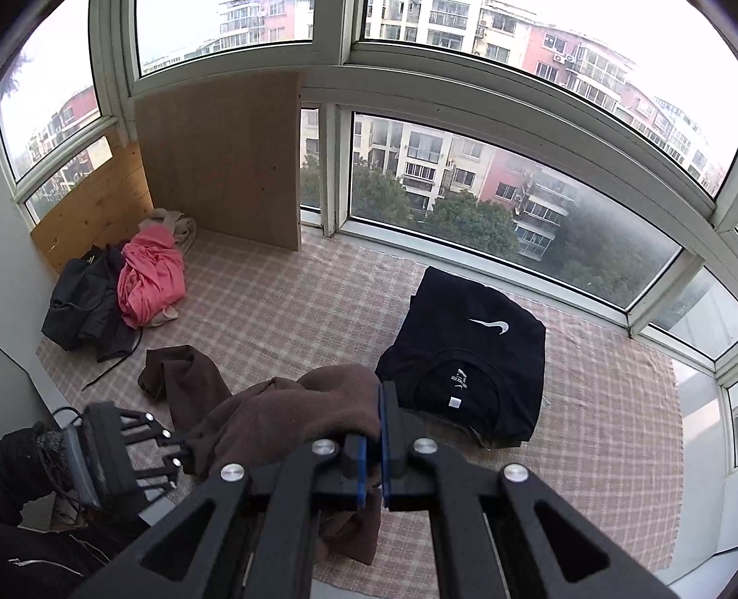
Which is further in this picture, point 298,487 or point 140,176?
point 140,176

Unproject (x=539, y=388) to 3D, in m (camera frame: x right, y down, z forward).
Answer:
(0.275, 0.141, 0.401)

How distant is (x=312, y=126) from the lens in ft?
1.685

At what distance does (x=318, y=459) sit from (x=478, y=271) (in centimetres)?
64.5

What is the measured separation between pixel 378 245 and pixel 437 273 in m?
0.205

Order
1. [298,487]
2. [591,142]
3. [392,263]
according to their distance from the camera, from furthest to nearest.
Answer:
[392,263]
[591,142]
[298,487]

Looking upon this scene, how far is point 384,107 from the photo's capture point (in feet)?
1.343

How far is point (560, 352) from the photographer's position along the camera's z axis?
526 millimetres

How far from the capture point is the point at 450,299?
493 millimetres

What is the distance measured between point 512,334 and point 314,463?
1.529 feet

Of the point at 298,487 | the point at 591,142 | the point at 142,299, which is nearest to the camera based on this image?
the point at 298,487

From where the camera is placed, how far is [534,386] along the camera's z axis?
402 mm

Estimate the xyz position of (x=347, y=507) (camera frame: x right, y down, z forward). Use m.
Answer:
(-0.006, 0.058, 0.067)

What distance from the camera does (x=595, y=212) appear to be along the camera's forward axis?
467mm

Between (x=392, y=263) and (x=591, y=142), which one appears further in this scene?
(x=392, y=263)

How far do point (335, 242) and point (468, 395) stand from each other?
0.459 meters

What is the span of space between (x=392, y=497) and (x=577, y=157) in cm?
52.4

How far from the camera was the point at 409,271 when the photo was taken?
0.641m

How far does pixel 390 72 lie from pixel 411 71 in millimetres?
36

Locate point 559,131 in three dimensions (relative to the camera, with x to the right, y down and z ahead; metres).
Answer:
(0.295, -0.268, 0.333)

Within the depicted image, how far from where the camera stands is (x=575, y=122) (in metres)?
0.331

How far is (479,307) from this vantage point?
484 millimetres
